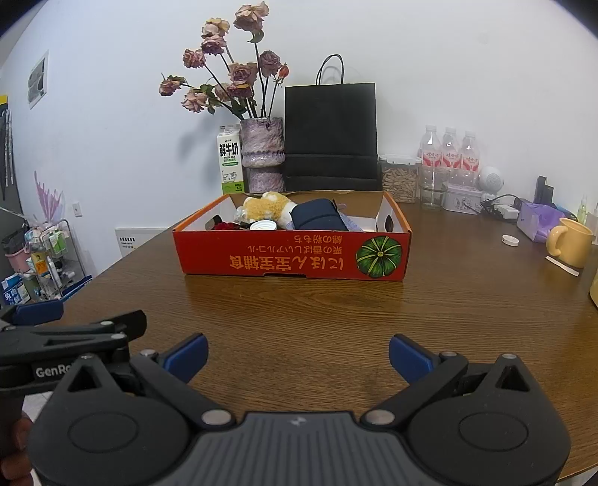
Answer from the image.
**Question:** Which of the yellow plush toy @ (267,208) and the red cardboard box @ (292,258) is at the front, depth-wise?
A) the yellow plush toy
B) the red cardboard box
**Answer:** B) the red cardboard box

**Question:** Which object, the dark navy pouch @ (316,217) or the spot at (508,416), has more distance to the camera?
A) the dark navy pouch @ (316,217)
B) the spot at (508,416)
**Answer:** A) the dark navy pouch @ (316,217)

**Question:** Farther one, the small white cap @ (510,240) or the spot at (180,184)?
A) the small white cap @ (510,240)
B) the spot at (180,184)
**Answer:** B) the spot at (180,184)

